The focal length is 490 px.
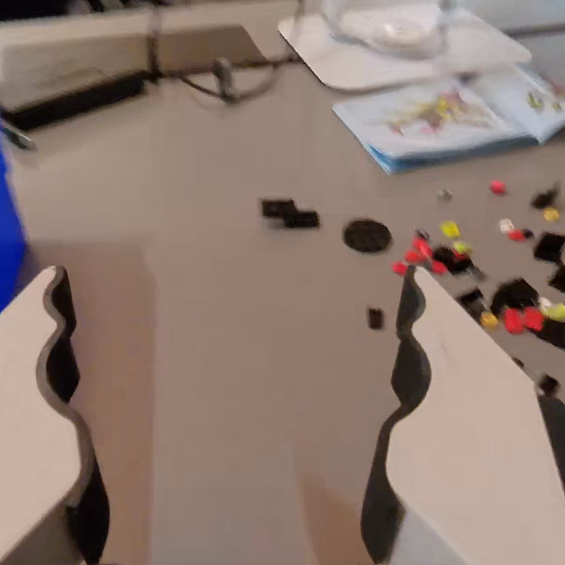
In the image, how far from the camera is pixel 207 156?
1.297 ft

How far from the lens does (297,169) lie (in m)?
0.390

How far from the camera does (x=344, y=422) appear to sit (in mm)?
242

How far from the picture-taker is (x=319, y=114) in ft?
1.472

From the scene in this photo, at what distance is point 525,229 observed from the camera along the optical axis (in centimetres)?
34.7

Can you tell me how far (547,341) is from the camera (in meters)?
0.285

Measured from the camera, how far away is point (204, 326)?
0.278 meters
